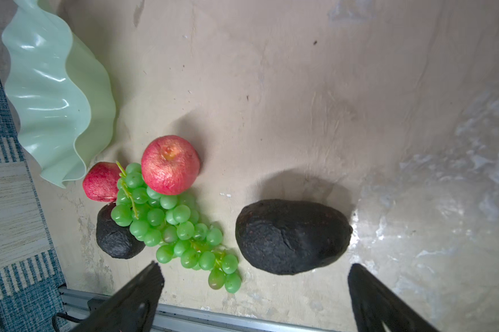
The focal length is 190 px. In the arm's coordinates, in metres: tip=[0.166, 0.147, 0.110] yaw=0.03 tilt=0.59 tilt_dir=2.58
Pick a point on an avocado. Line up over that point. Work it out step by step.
Avocado: at (293, 236)
Spot straight below the gripper: (285, 234)
Gap right in the picture ≈ 0.005 m
Gap up in the picture ≈ -0.001 m
Picture right, in the arm's axes = (cos(yaw), sin(yaw)) = (cos(0.03), sin(0.03)) = (1.000, 0.030)
Picture up, in the arm's axes = (-sin(yaw), cos(yaw)) = (-0.030, 1.000)
Move = gap right × picture right + gap up × picture up = 0.005 × (1.000, 0.030) + (-0.001) × (-0.030, 1.000) = (0.005, -0.001) m
Target = tip + move = (0.166, 0.147) + (0.005, -0.001) = (0.171, 0.146) m
Length of the move = √(0.005² + (-0.001)²) = 0.005 m
Lined up before moving (within 0.02 m)? 0.005 < 0.02, so yes
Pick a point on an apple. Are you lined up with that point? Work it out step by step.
Apple: at (170, 161)
Spot straight below the gripper: (285, 234)
Gap right in the picture ≈ -0.115 m
Gap up in the picture ≈ 0.042 m
Picture right, in the arm's axes = (cos(yaw), sin(yaw)) = (cos(0.03), sin(0.03)) = (1.000, 0.030)
Picture up, in the arm's axes = (-sin(yaw), cos(yaw)) = (-0.030, 1.000)
Move = gap right × picture right + gap up × picture up = -0.115 × (1.000, 0.030) + 0.042 × (-0.030, 1.000) = (-0.116, 0.039) m
Target = tip + move = (0.166, 0.147) + (-0.116, 0.039) = (0.050, 0.186) m
Length of the move = √((-0.116)² + 0.039²) = 0.122 m
Lined up (within 0.02 m)? 0.122 ≥ 0.02, so no
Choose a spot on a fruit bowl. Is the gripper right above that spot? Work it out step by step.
Fruit bowl: at (58, 91)
Spot straight below the gripper: (285, 234)
Gap right in the picture ≈ -0.405 m
Gap up in the picture ≈ 0.134 m
Picture right, in the arm's axes = (cos(yaw), sin(yaw)) = (cos(0.03), sin(0.03)) = (1.000, 0.030)
Picture up, in the arm's axes = (-sin(yaw), cos(yaw)) = (-0.030, 1.000)
Move = gap right × picture right + gap up × picture up = -0.405 × (1.000, 0.030) + 0.134 × (-0.030, 1.000) = (-0.409, 0.122) m
Target = tip + move = (0.166, 0.147) + (-0.409, 0.122) = (-0.243, 0.269) m
Length of the move = √((-0.409)² + 0.122²) = 0.427 m
Lined up (within 0.02 m)? 0.427 ≥ 0.02, so no
